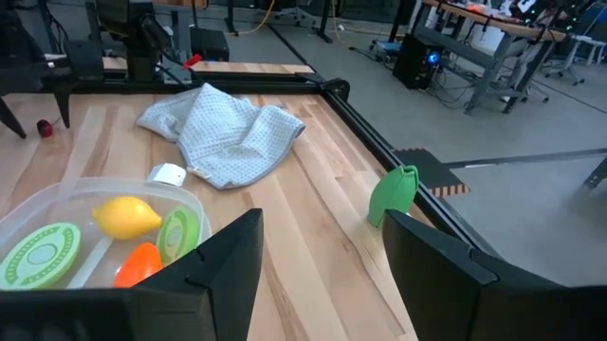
<question>Robot self-check: advance 4 in in gripper direction; still short of the yellow lemon?</question>
<answer>Yes</answer>
<question>The yellow lemon left of the gripper?</question>
<answer>Yes</answer>
